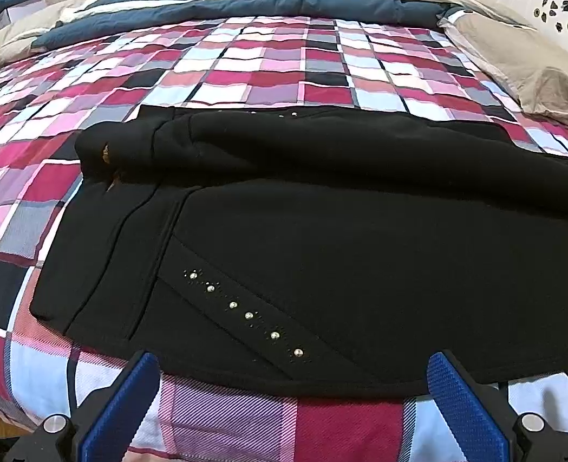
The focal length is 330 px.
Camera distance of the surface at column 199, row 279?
Approximately 0.188 metres.
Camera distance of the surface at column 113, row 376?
Approximately 0.158 metres.
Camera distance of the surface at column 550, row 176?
Approximately 0.227 metres.
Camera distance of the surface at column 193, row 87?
Approximately 0.392 metres.
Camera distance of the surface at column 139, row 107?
Approximately 0.327 metres.
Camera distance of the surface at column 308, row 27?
Approximately 0.640 metres.
